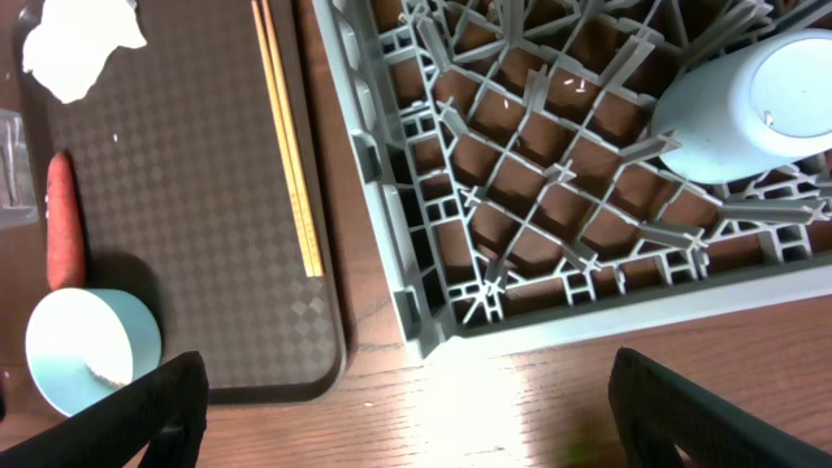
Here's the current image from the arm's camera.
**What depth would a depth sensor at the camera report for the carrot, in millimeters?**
It's 396 millimeters away.

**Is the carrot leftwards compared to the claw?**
Yes.

